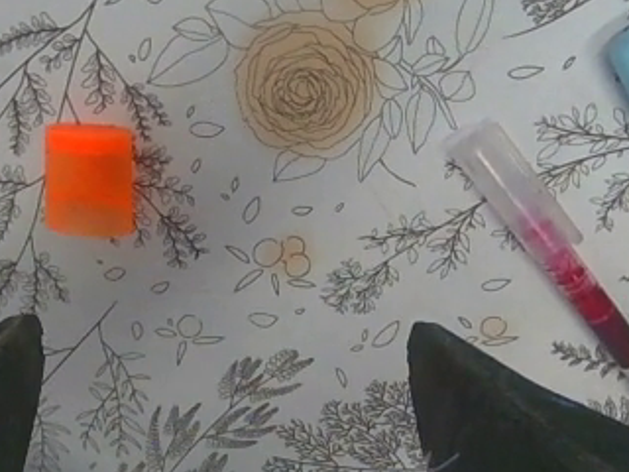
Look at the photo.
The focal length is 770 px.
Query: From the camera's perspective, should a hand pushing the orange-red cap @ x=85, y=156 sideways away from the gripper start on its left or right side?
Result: right
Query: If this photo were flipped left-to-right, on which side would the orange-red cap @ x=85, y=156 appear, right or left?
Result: right
